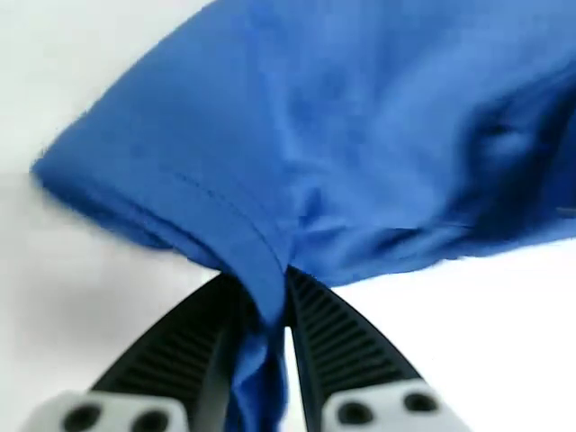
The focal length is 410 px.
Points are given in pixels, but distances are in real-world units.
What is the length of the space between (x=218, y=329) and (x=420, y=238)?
13.2 centimetres

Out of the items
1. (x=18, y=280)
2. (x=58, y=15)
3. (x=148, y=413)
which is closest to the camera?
(x=148, y=413)

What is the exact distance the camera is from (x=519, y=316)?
0.23 m

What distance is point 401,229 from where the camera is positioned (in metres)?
0.20

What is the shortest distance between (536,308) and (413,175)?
107 mm

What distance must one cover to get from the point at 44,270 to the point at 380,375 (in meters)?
0.20

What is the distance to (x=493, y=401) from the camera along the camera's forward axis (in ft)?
0.82

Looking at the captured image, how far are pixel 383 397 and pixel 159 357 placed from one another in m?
0.05

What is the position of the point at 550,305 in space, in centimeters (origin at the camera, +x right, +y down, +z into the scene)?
(14.4, 4.9, 22.3)

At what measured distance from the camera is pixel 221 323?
102 mm

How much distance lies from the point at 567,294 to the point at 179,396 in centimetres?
22.2

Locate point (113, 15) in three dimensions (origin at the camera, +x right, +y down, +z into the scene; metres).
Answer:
(-0.072, -0.083, 0.169)

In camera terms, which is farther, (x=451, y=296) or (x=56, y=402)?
(x=451, y=296)

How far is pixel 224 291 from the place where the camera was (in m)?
0.12

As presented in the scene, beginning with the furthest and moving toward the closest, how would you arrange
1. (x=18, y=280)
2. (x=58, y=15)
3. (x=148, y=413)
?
(x=18, y=280)
(x=58, y=15)
(x=148, y=413)

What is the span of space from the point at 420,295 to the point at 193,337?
15.8 centimetres

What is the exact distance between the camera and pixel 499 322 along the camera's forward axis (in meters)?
0.23

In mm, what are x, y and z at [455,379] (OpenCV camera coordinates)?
(100, 97, 243)

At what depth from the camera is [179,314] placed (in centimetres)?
10.4

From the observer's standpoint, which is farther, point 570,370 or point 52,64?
point 570,370

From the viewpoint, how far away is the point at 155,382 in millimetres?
83

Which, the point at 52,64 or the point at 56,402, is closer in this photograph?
the point at 56,402

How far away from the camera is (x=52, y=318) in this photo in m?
0.23
